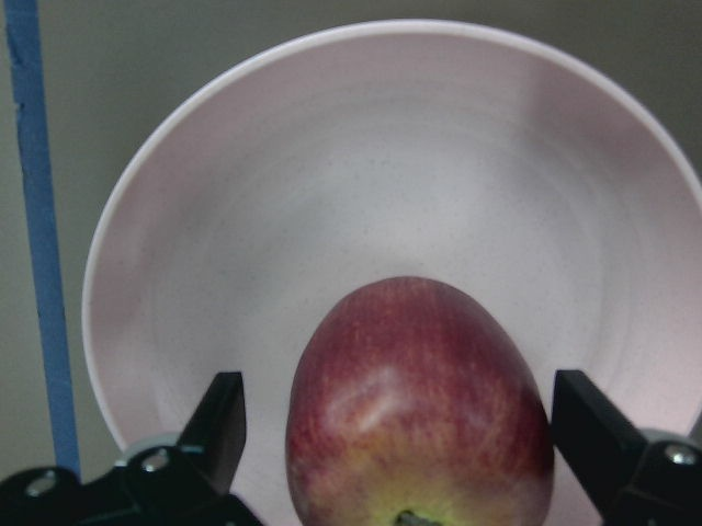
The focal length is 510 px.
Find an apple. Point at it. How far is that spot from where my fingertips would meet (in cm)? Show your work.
Where the fingertips would meet: pixel (396, 385), depth ~ 15.9 cm
Apple: pixel (418, 422), depth ~ 11.2 cm
Ahead = object depth - fingertip depth = 11.2 - 15.9 = -4.7 cm
Right of the fingertips ~ 0.1 cm
Down from the fingertips ~ -0.3 cm
Straight-line distance = sqrt(ahead**2 + right**2 + down**2) = sqrt((-4.7)**2 + 0.1**2 + (-0.3)**2) = 4.7 cm
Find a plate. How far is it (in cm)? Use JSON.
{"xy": [459, 153], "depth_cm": 15.6}
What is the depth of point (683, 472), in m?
0.093
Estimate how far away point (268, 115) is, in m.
0.144
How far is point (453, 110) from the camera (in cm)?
14.7
